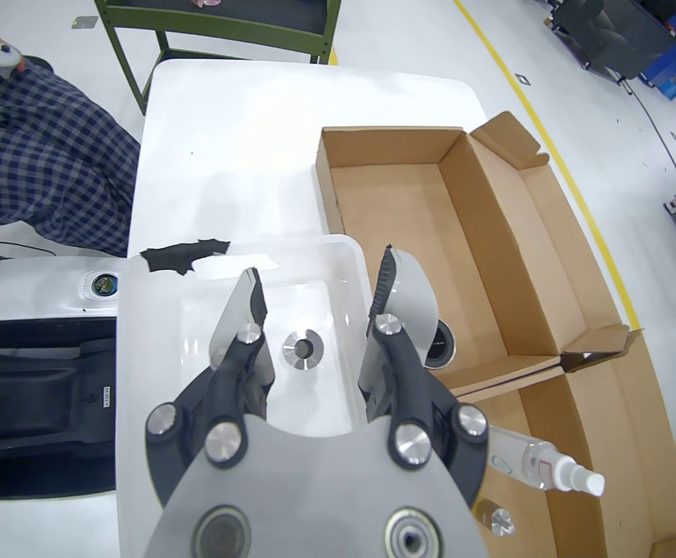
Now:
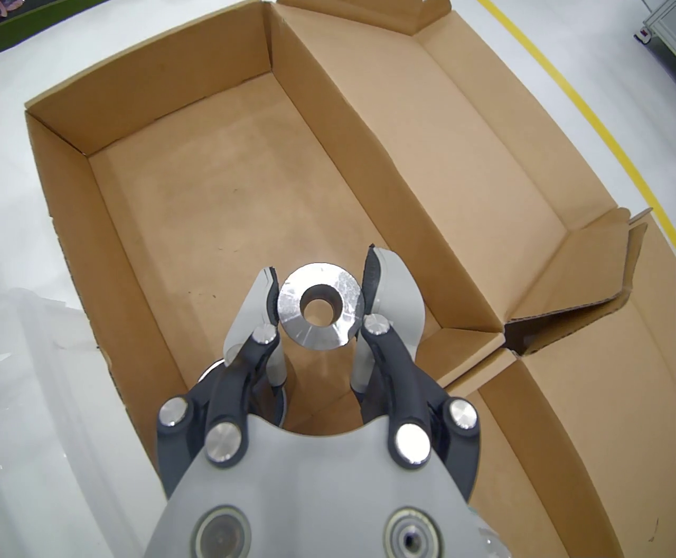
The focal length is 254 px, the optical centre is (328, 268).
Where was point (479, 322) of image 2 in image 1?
[541, 350]
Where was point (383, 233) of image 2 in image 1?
[485, 285]
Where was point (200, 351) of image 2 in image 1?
hidden
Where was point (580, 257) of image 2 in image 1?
[598, 339]
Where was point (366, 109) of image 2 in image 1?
[507, 214]
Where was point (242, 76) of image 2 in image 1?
[422, 160]
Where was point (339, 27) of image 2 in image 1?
[491, 158]
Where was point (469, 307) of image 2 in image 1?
[538, 341]
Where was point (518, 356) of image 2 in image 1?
[564, 372]
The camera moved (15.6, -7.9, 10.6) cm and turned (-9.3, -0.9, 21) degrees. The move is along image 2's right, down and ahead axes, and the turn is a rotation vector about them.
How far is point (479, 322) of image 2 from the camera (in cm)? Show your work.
In image 1: (541, 350)
Lens distortion: too large to triangulate
Estimated depth ≈ 16.3 cm
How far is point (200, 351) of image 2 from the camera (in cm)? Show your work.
In image 1: hidden, so can't triangulate
Estimated depth ≈ 19.9 cm
